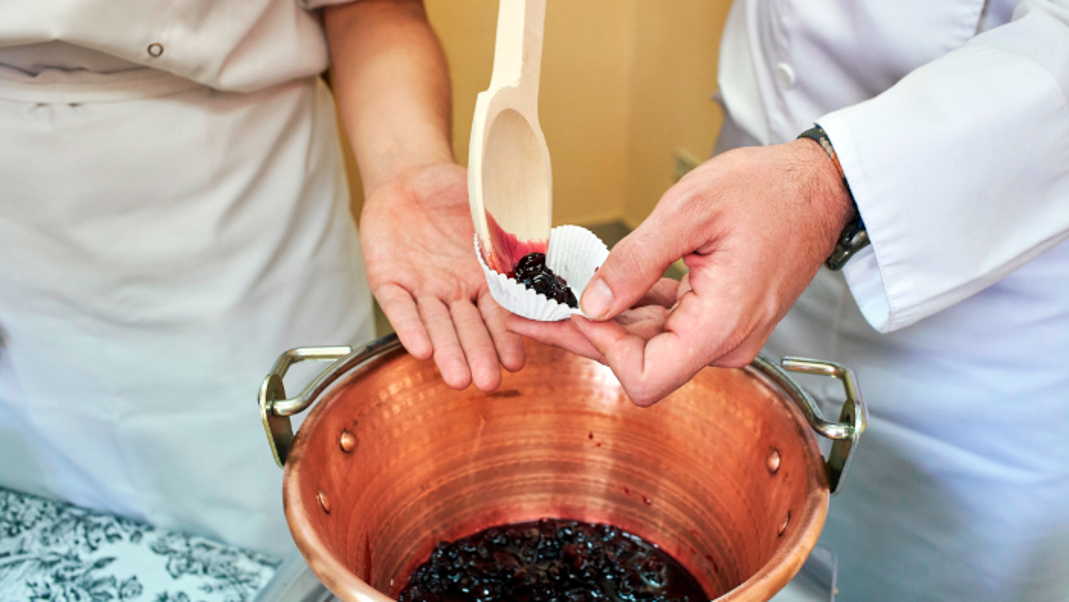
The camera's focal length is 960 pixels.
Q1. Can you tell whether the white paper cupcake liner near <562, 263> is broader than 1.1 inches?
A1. Yep.

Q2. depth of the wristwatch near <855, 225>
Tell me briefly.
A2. Looking through the camera, the wristwatch near <855, 225> is about 17.4 inches away.

